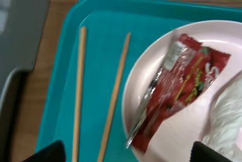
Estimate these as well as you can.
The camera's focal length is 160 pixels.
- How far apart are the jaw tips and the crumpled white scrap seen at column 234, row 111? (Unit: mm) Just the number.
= 136
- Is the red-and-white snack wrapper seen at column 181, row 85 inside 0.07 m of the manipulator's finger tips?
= No
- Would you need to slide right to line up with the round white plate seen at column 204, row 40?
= Yes
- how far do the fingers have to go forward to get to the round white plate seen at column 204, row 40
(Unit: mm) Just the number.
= 109
